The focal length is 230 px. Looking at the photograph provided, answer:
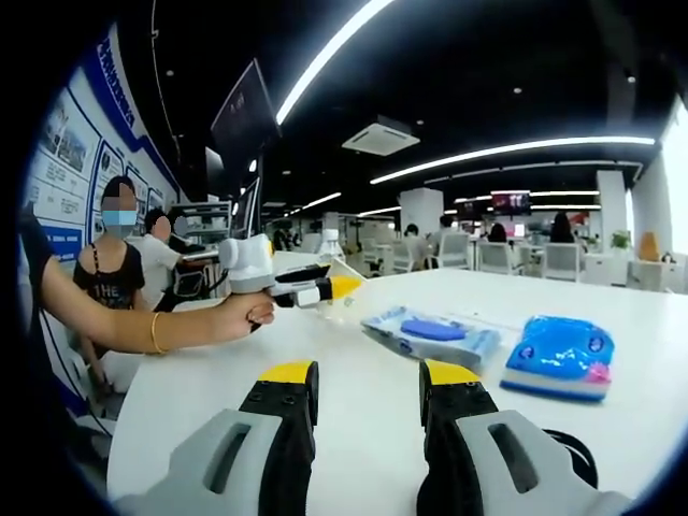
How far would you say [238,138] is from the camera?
2.549 ft

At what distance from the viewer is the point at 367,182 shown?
5.030 metres

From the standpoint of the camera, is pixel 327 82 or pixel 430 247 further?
pixel 430 247

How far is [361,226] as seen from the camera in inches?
202.96

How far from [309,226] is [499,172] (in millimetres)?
4587

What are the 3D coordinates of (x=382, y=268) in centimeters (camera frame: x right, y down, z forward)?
(35.8, 10.8, 435.9)

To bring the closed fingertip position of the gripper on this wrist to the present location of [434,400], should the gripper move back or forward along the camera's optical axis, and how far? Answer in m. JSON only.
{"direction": "back", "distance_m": 0.055}

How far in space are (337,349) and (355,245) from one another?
4.861 meters

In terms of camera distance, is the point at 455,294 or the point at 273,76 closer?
the point at 455,294

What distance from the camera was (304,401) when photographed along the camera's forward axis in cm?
7.0

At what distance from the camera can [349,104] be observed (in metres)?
2.550

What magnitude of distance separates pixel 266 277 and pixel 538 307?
584 mm

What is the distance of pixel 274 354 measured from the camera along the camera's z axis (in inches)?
12.06

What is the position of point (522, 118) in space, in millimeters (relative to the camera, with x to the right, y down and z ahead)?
(2394, -2160, 2298)

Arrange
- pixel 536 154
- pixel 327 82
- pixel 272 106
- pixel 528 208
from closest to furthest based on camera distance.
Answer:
1. pixel 272 106
2. pixel 327 82
3. pixel 528 208
4. pixel 536 154

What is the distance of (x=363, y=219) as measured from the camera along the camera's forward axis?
5.216 metres

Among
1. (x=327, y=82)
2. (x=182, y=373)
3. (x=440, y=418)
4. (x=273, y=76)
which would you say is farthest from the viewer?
(x=327, y=82)

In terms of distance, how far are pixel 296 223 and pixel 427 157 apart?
320.8 centimetres

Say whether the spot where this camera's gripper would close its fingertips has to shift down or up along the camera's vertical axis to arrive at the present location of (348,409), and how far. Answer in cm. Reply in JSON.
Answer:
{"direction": "down", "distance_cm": 9.0}

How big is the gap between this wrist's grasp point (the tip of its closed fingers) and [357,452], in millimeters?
97

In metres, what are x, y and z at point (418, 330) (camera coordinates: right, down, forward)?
(0.084, 0.104, 0.332)

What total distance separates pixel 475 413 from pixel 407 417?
0.494 ft

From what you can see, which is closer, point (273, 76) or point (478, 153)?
point (273, 76)

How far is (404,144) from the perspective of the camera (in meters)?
3.323

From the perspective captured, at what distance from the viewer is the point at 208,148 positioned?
1194 millimetres

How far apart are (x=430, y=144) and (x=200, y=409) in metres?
4.381

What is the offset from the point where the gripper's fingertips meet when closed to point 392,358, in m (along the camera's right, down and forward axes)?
(0.030, 0.079, 0.172)
